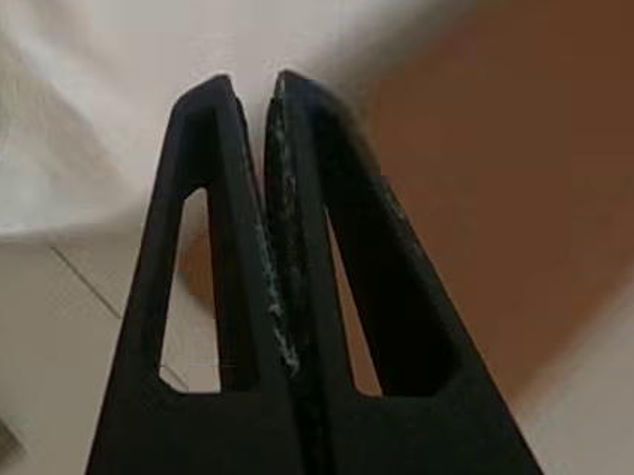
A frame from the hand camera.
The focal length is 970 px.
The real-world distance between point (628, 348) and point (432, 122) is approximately two hundred seventy-four millimetres.
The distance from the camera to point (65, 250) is nine hundred thirteen millimetres.
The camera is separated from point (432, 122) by nine hundred seventy-six millimetres.
